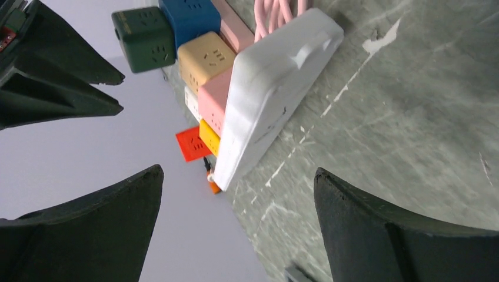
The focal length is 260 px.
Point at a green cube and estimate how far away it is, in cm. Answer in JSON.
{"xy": [142, 29], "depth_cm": 28.9}
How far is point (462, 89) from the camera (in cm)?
14.9
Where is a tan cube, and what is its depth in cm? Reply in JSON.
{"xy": [205, 55], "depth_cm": 29.5}
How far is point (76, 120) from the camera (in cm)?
70.4
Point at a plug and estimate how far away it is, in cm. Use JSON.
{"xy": [193, 14], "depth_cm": 29.9}
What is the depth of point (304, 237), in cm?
38.7
